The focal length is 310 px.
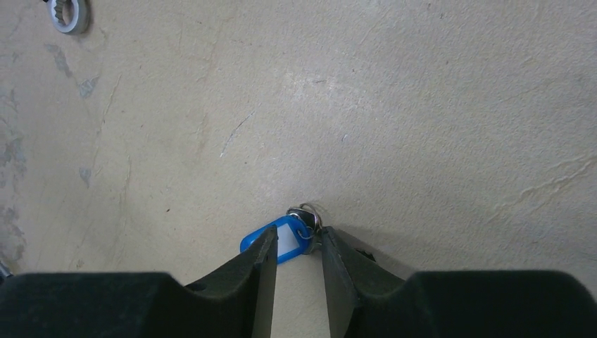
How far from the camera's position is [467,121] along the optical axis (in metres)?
0.122

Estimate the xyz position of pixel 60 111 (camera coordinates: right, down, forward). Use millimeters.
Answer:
(-203, -51, 251)

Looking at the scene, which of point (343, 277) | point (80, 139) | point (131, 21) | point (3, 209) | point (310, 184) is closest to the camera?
point (343, 277)

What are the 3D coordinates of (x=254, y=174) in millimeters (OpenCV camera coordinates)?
(-28, 1, 172)

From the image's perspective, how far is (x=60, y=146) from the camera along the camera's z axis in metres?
0.259

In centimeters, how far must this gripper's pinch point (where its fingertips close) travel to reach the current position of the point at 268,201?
3.0

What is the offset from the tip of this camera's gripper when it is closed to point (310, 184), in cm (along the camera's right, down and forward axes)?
(0.5, -2.0, 0.9)

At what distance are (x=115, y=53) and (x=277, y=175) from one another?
15.2 centimetres

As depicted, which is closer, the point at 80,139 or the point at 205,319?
the point at 205,319

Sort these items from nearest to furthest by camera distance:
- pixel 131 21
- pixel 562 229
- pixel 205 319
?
pixel 205 319, pixel 562 229, pixel 131 21

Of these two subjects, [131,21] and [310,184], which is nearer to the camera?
[310,184]

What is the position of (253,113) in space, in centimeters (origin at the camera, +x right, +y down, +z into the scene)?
(-2.7, -3.3, 16.6)

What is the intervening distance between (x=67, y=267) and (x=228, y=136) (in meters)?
0.237

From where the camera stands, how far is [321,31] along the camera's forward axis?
143 mm

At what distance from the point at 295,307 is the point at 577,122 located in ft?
0.502

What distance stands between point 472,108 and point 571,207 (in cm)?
5.0

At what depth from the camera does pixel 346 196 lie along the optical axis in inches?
5.88

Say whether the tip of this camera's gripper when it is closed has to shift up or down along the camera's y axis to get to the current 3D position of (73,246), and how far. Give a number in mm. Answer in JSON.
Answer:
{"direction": "down", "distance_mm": 40}

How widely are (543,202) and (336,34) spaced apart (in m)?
0.110

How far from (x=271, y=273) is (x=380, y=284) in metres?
0.078

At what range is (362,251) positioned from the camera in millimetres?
148

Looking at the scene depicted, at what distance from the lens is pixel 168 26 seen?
185mm

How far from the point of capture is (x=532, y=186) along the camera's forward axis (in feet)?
0.377

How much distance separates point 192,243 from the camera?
20.2 cm

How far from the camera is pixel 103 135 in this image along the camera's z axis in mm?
229

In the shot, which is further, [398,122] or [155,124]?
[155,124]

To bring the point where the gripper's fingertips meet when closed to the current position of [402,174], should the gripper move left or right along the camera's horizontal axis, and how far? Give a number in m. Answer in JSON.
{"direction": "right", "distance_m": 0.046}
